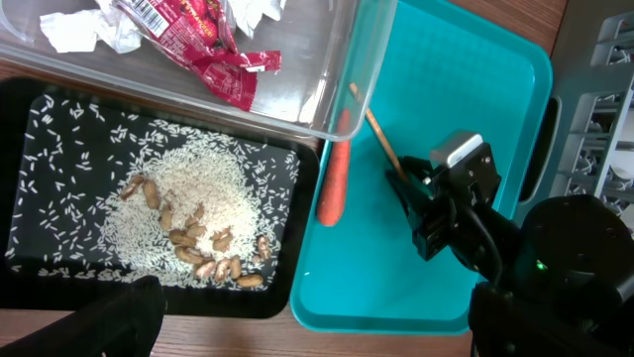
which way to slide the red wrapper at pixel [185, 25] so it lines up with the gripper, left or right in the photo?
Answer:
right
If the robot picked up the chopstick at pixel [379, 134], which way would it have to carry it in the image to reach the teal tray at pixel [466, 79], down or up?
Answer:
up
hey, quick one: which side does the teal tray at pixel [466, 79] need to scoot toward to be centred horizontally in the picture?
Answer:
left
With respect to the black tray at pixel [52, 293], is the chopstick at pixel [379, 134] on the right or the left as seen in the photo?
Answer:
right
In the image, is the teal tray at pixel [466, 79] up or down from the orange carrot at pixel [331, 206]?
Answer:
up
